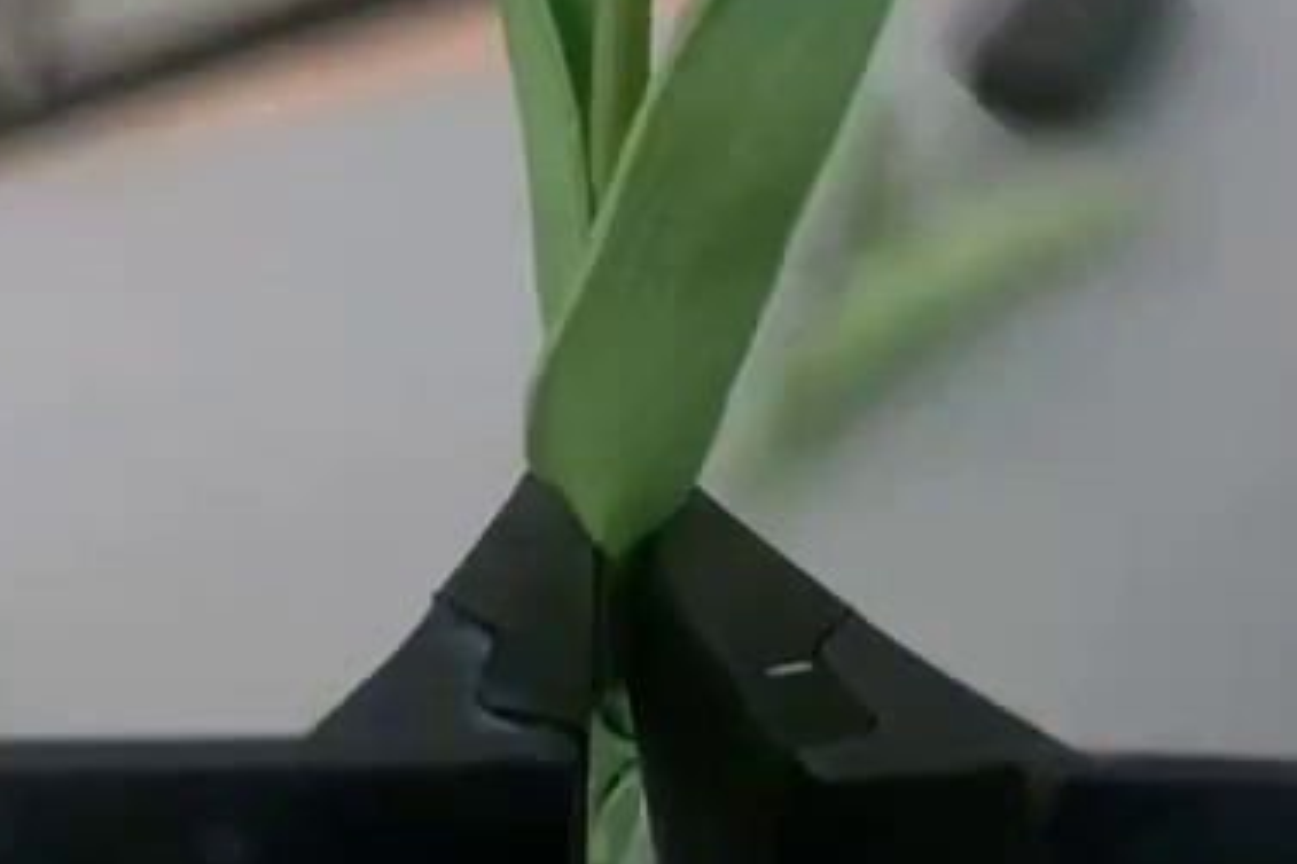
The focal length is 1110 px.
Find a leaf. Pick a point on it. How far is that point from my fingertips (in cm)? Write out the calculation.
Where the fingertips would meet: pixel (622, 501), depth ≈ 10.9 cm
Leaf: pixel (751, 98), depth ≈ 7.9 cm
Forward = object depth - fingertip depth = 7.9 - 10.9 = -3.0 cm
Right of the fingertips ≈ 0.6 cm
Down from the fingertips ≈ -3.4 cm
Total distance = √(forward² + right² + down²) = √((-3.0)² + 0.6² + (-3.4)²) = 4.6 cm
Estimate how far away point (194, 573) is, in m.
0.380
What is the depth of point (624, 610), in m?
0.087
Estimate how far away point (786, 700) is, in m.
0.063
